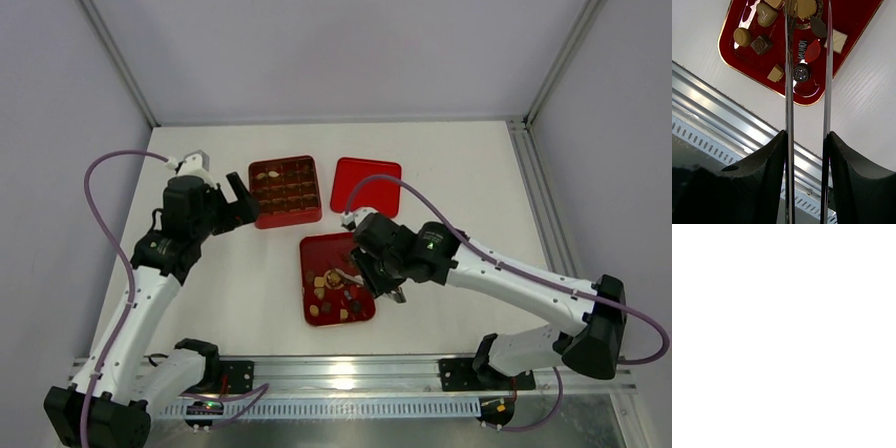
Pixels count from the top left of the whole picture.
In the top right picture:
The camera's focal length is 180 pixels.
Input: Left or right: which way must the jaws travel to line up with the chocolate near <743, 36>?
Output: Left.
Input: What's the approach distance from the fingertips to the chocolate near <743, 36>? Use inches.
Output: 6.3 in.
